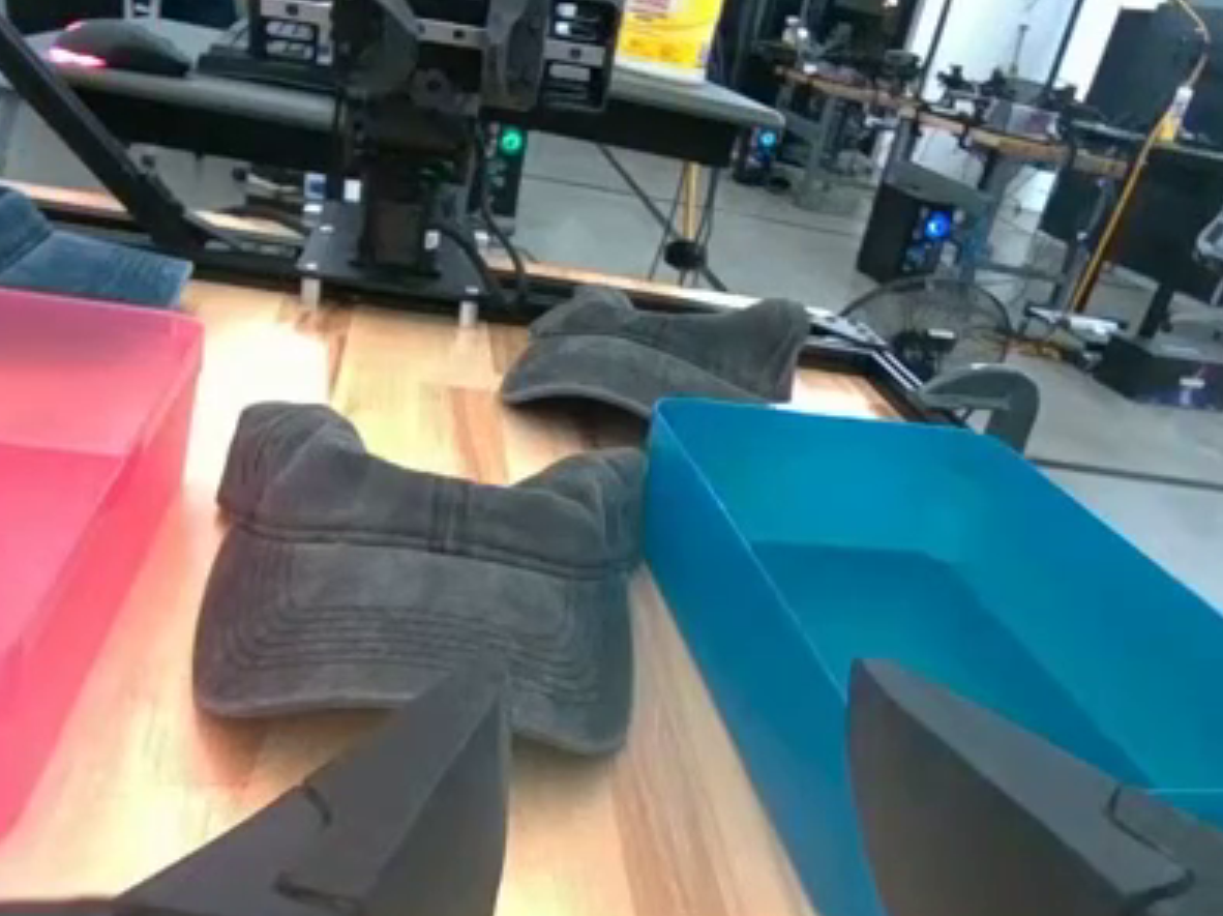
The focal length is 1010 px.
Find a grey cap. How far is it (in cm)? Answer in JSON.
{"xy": [398, 572], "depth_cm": 32.1}
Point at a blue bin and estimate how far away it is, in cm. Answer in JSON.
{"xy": [855, 538], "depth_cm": 51.6}
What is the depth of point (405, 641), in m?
0.30
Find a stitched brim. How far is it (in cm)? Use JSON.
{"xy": [342, 625], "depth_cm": 30.1}
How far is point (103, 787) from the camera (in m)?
0.28
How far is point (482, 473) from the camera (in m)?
0.51
